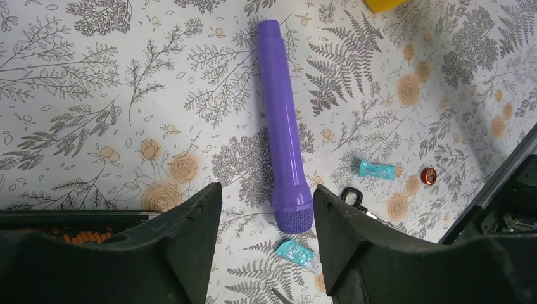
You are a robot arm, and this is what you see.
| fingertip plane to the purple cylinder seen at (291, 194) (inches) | 2.9 |
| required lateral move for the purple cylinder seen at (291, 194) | right |
